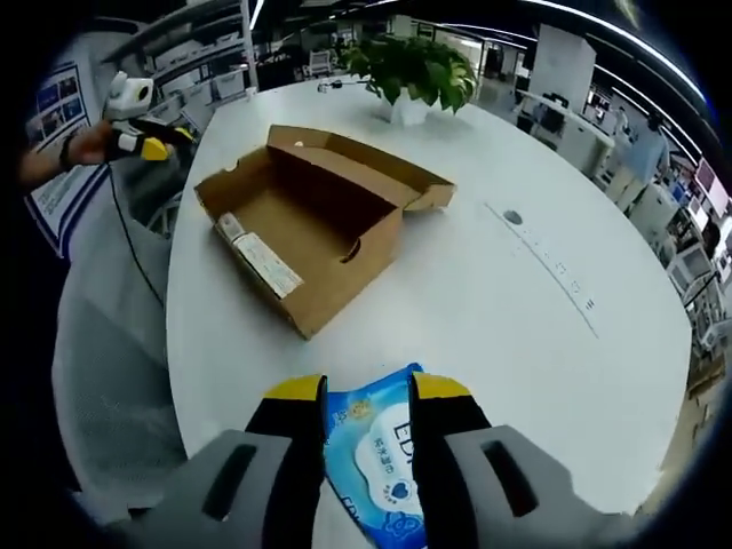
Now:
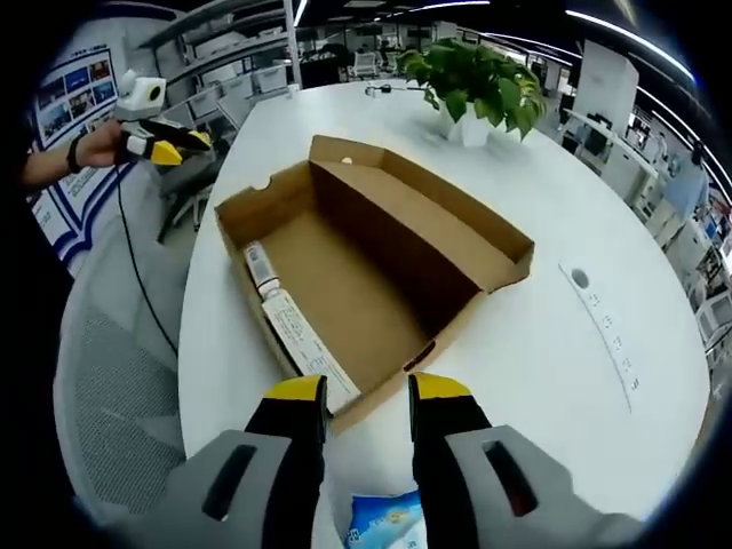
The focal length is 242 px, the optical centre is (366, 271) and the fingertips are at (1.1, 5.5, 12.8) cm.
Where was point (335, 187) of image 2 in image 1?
[290, 163]
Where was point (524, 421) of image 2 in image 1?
[473, 334]
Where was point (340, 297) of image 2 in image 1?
[297, 243]
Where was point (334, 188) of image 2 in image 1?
[289, 164]
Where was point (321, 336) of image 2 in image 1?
[280, 256]
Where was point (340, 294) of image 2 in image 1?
[297, 241]
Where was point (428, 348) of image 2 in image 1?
[356, 247]
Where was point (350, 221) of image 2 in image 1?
[303, 187]
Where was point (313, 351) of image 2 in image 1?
[275, 266]
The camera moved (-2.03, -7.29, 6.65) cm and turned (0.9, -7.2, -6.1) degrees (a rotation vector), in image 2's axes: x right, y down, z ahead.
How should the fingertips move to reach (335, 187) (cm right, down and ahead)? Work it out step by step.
In image 1: (290, 163)
Lens distortion: too large to triangulate
Estimated depth ≈ 29.2 cm
Right of the camera ≈ -4.0 cm
Down from the camera ≈ -10.7 cm
Offset = (right, down, depth) − fingertips = (-4.0, -10.7, 29.2) − (1.1, 5.5, 12.8) = (-5.1, -16.2, 16.4) cm
Is that point where the fingertips would close? no
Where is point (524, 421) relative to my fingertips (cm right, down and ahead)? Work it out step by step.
In image 1: (473, 334)
Lens distortion: too large to triangulate
Estimated depth ≈ 17.6 cm
Right of the camera ≈ 16.5 cm
Down from the camera ≈ 15.8 cm
Offset = (right, down, depth) − fingertips = (16.5, 15.8, 17.6) − (1.1, 5.5, 12.8) = (15.4, 10.3, 4.8) cm
Is that point where the fingertips would close? no
